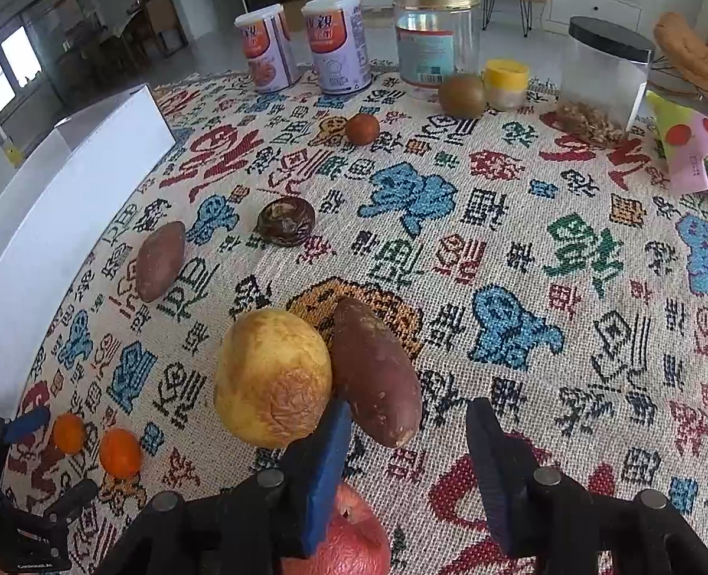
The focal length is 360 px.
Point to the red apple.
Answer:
(341, 558)

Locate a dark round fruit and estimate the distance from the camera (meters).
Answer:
(285,221), 0.252 meters

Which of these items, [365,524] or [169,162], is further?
[169,162]

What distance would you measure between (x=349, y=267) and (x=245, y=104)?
13.19 inches

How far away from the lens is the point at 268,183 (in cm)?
31.5

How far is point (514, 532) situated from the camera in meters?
0.057

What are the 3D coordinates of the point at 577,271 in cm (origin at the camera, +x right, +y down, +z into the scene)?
(14.6, -1.3, 20.6)

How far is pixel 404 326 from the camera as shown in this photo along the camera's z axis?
0.211 meters

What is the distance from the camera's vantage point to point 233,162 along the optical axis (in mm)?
354

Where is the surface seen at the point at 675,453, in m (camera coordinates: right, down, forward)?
(0.174, 0.090, 0.125)

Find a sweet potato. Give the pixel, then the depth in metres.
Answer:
[377,369], 0.161 metres

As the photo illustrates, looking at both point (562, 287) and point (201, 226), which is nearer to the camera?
point (562, 287)

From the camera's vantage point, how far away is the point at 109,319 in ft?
0.889

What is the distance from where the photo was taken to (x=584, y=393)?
164mm

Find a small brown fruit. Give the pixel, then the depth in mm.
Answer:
(363,129), 303 mm

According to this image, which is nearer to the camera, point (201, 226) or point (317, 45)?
point (201, 226)

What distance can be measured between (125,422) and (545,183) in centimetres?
37.1

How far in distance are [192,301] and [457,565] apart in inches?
9.63

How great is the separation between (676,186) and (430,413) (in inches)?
11.43

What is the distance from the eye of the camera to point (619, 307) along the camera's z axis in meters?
0.186

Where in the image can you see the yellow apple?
(274, 376)

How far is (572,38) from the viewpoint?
229mm
